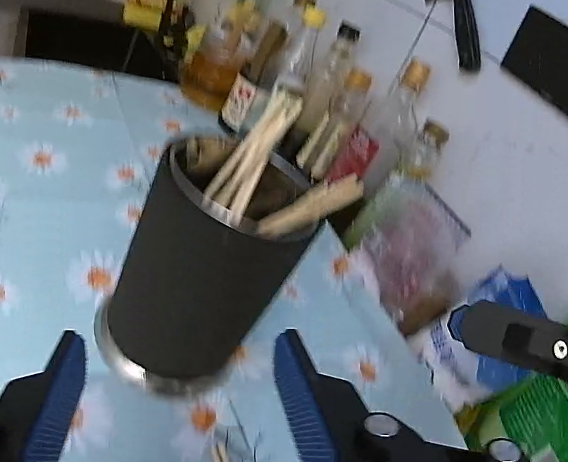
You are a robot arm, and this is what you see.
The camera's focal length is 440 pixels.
- What depth does the camera see the daisy-print tablecloth at pixel (11, 211) at? Reply in plain English.
- It's 35.3 cm away.
- Estimate the distance from the camera to the sink at pixel (75, 34). Reply in plain English.
- That's 93.9 cm.
- What distance is there between the daisy-print tablecloth at pixel (11, 211) and the sink at pixel (75, 34)? Reply in plain English.
- Somewhere around 80.4 cm.
- Which is nearest the camera out of the black utensil cup at pixel (209, 275) and the spot at pixel (523, 114)? Reply in plain English.
- That's the black utensil cup at pixel (209, 275).
- What margin of depth does the spot at pixel (235, 134) have over the spot at pixel (486, 60)? Reply in plain English.
- Close to 18.0 cm.
